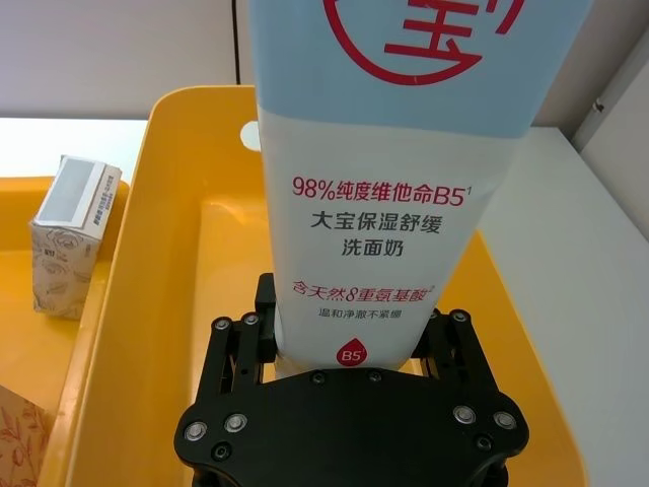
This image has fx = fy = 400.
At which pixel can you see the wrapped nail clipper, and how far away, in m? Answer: I can't spot any wrapped nail clipper.
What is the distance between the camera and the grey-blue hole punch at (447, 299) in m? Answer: I'd need a view that shows the grey-blue hole punch, and this one doesn't.
